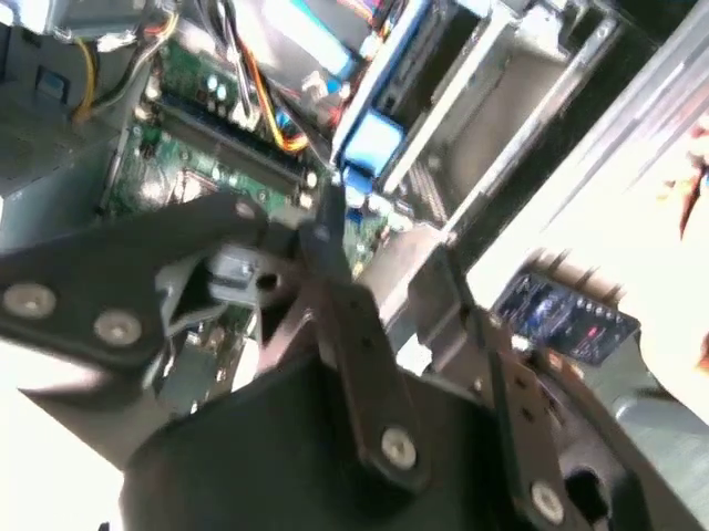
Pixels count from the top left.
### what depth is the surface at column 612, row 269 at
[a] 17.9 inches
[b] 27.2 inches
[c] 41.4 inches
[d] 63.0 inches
[a]

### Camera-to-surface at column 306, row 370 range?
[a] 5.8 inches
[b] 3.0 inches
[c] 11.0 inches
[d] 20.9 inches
[b]

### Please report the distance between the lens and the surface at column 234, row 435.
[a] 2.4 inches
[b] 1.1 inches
[a]

